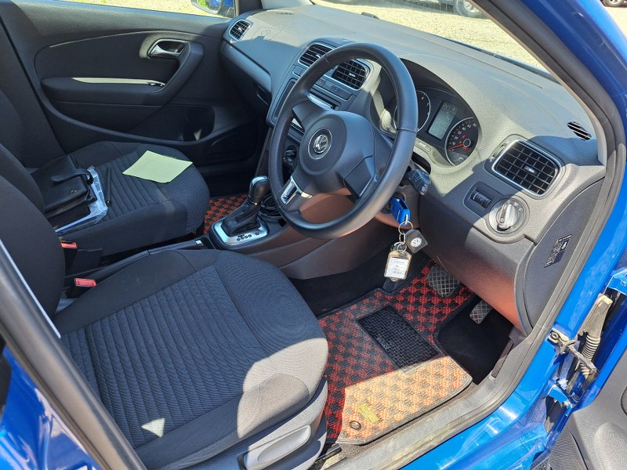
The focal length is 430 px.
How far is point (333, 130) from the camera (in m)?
0.785
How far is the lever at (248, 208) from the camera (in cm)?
124.1
